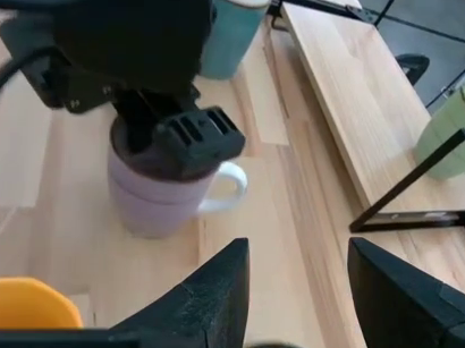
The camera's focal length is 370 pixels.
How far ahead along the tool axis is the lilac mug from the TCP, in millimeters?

About 168 mm, forward only.

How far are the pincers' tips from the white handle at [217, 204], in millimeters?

Roughly 259 mm.

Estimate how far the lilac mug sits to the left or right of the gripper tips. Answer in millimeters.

Best guess: 97 mm to the left.

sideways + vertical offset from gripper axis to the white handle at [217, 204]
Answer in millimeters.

Go 62 mm to the left and 86 mm down.

